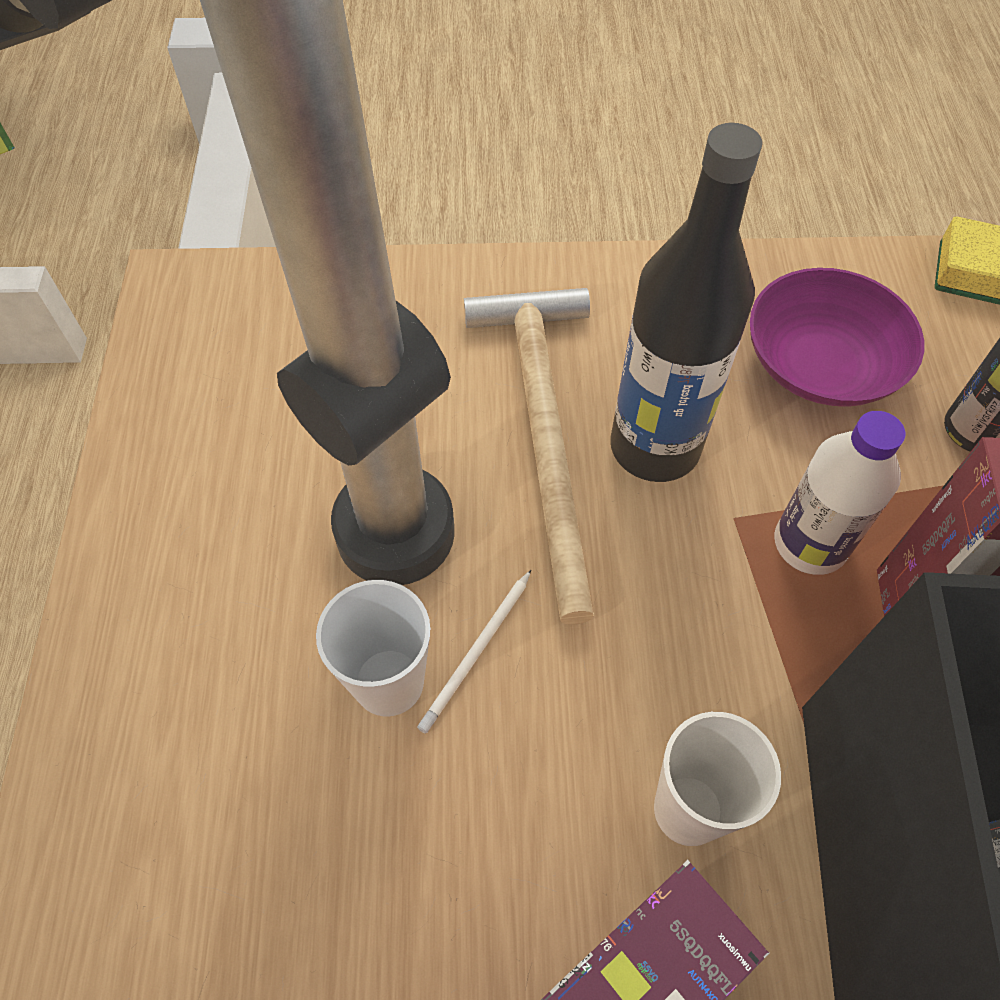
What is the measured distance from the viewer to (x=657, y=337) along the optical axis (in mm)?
616

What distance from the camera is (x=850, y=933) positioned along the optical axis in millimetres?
549

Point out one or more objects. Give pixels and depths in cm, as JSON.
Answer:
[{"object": "bowl", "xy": [835, 336], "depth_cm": 82.8}, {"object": "bottle", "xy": [688, 319], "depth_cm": 59.2}]

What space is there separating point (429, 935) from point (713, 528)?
361 mm

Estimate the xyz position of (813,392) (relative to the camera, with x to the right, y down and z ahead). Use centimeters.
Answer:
(25.2, -8.6, 75.0)

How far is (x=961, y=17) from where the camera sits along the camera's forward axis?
2.38 m

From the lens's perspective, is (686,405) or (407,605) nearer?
(407,605)

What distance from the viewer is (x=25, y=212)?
6.647 feet

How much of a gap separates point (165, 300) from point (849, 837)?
2.323ft

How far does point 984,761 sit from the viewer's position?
0.64 metres

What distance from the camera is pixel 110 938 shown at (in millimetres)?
587

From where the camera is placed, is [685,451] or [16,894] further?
[685,451]

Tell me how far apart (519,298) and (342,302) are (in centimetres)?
37.4

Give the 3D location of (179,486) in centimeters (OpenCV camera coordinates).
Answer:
(-25.9, -1.1, 75.4)

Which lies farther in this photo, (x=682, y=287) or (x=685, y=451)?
(x=685, y=451)

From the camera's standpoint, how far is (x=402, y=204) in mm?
2039

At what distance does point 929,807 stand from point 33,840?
548mm

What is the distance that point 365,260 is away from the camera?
455 mm
